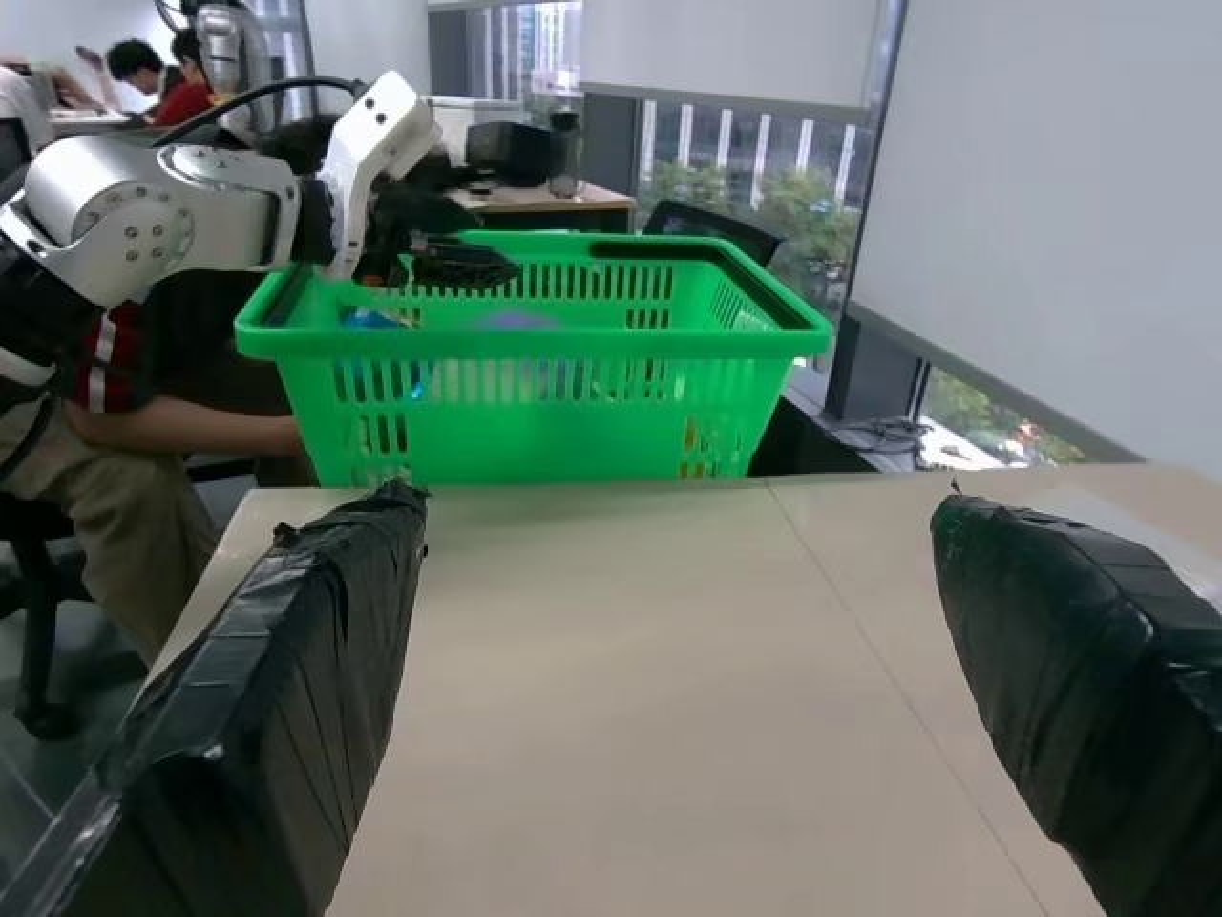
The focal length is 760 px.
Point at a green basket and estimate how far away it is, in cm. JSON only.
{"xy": [569, 411], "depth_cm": 53.6}
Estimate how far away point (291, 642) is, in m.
0.06
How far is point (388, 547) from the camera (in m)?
0.09
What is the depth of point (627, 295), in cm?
77.8
